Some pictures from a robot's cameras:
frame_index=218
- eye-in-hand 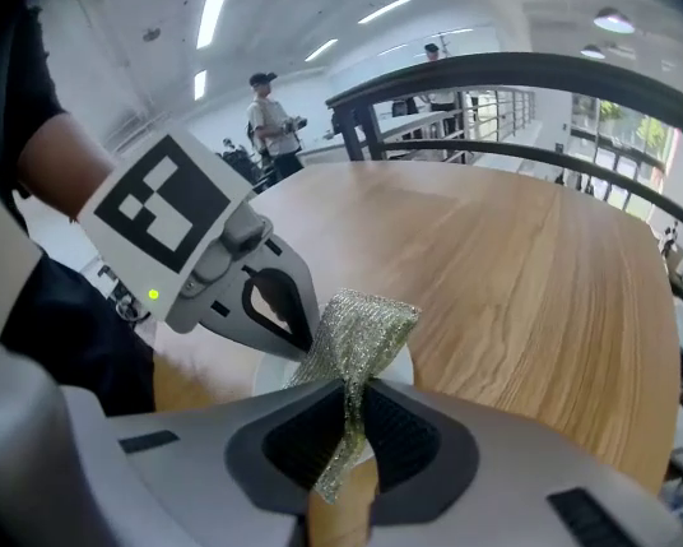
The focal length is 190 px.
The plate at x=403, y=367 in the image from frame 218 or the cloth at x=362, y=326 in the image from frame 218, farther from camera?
The plate

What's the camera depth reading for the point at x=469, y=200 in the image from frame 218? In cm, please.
29.6 cm

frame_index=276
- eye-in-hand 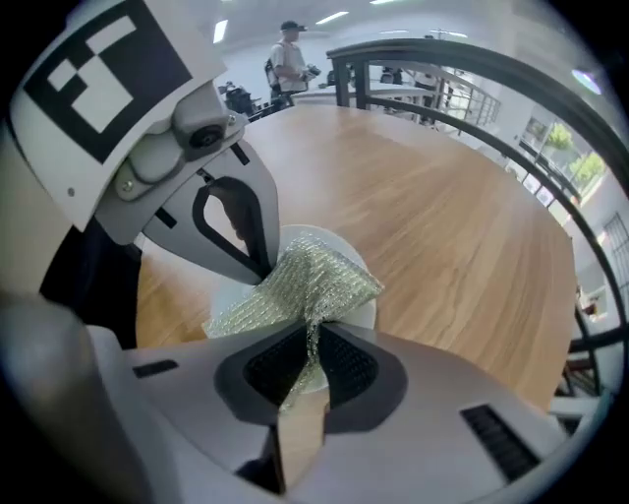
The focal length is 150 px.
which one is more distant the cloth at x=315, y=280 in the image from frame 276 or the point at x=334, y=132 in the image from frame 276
The point at x=334, y=132 in the image from frame 276

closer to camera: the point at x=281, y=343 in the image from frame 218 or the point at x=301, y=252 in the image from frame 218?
The point at x=281, y=343 in the image from frame 218

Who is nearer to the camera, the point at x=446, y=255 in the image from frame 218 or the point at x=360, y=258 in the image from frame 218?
The point at x=446, y=255 in the image from frame 218

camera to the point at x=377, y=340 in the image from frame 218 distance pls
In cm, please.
10.7 cm

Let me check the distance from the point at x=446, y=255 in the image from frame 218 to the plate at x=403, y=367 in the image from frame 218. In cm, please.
15.6 cm

